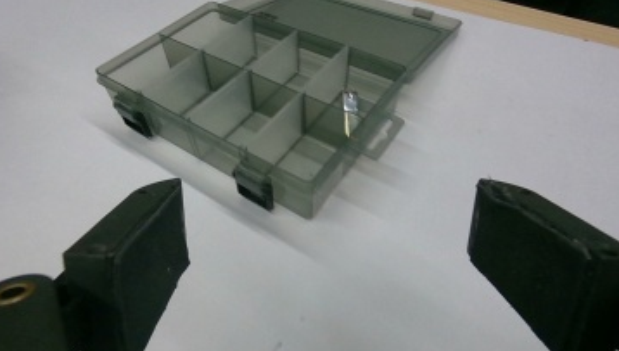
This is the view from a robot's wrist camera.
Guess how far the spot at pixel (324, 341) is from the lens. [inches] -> Close to 8 inches.
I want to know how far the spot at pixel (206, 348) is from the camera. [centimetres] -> 19 centimetres.
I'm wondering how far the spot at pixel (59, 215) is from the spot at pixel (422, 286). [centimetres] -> About 23 centimetres.
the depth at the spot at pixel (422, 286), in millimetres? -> The spot at pixel (422, 286) sits about 214 millimetres away.
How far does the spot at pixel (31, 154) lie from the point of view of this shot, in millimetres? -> 276 millimetres, roughly.
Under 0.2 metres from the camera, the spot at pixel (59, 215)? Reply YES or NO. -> NO
